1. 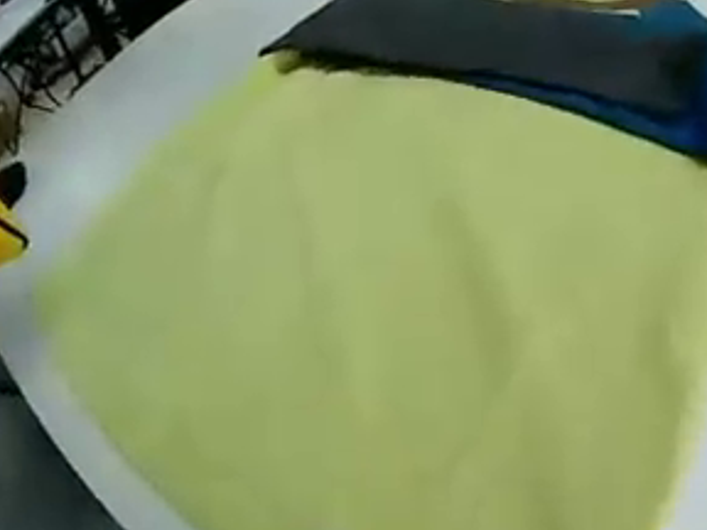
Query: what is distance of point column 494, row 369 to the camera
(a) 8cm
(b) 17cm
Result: b
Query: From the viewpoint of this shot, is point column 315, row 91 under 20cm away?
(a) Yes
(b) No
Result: b
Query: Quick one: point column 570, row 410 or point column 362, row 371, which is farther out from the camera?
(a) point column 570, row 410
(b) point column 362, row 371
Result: b
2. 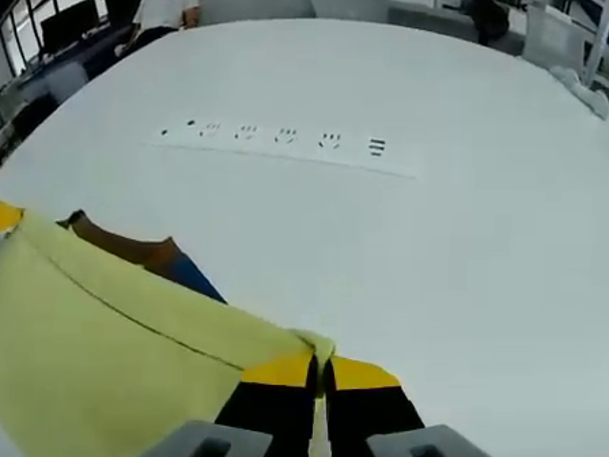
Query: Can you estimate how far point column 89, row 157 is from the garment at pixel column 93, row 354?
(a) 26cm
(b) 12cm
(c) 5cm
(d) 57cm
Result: a
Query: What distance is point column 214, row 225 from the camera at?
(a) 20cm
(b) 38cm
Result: a
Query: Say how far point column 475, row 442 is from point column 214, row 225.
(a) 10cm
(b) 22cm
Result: b
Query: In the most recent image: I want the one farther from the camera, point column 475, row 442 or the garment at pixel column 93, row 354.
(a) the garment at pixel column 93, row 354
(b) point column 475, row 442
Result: a
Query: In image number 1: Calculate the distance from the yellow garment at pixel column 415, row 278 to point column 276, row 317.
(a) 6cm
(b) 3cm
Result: a
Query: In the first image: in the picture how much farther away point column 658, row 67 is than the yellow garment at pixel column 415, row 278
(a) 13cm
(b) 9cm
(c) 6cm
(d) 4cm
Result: d
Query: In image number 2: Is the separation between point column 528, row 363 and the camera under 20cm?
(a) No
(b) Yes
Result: b
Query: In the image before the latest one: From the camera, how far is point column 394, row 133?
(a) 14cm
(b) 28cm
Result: b
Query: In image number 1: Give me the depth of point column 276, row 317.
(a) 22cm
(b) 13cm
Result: a
